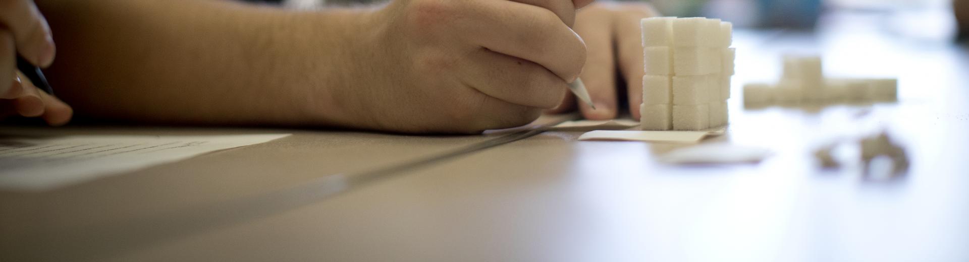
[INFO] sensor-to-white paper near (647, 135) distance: 49.2 cm
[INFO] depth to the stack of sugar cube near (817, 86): 66.7 cm
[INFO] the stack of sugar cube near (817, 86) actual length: 9.9 cm
